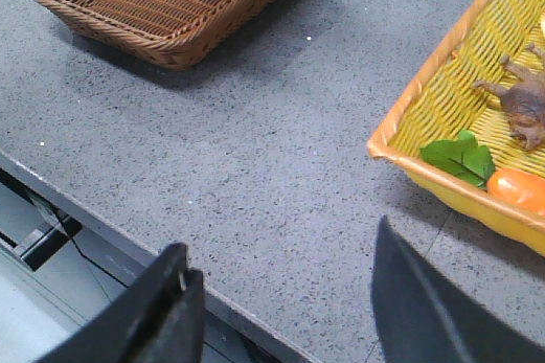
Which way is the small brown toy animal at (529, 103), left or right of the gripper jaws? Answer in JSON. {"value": "right"}
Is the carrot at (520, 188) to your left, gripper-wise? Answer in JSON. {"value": false}
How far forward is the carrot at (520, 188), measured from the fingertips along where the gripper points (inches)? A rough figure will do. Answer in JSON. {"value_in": 9}
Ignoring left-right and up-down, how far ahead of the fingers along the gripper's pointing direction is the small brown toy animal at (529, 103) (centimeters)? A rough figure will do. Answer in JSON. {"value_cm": 30}
